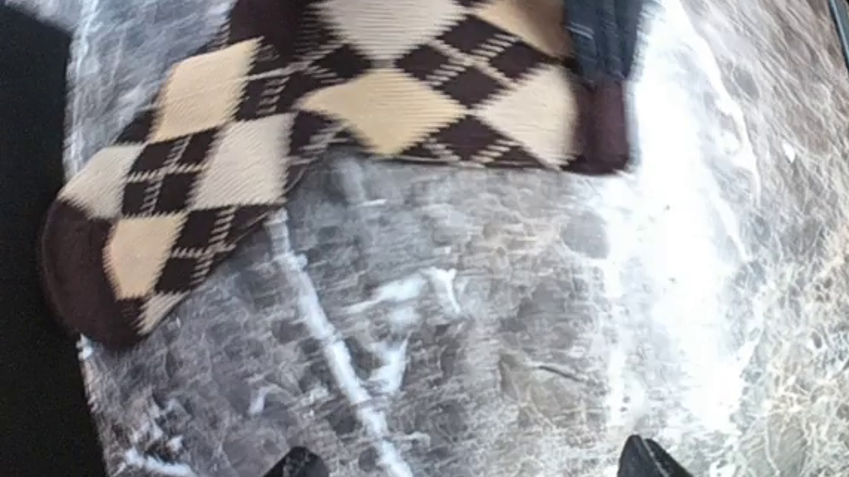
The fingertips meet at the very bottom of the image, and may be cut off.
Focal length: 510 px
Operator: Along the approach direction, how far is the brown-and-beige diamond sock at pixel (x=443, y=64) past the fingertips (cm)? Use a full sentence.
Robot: The along-axis distance from the fingertips to the brown-and-beige diamond sock at pixel (x=443, y=64) works out to 11.6 cm.
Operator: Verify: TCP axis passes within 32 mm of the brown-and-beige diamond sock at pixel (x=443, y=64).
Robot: nope
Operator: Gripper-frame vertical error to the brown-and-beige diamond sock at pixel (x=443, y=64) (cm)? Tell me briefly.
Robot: The gripper should go 6.0 cm up.
